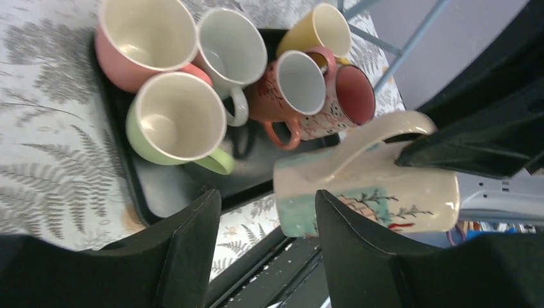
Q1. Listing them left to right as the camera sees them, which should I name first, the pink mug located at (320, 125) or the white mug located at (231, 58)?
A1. the white mug

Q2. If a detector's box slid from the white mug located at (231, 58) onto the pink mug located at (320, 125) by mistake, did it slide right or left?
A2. right

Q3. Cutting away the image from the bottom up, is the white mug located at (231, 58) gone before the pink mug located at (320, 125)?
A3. no

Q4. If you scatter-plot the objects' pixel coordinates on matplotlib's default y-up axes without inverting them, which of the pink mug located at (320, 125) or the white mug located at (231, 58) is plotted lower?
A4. the white mug

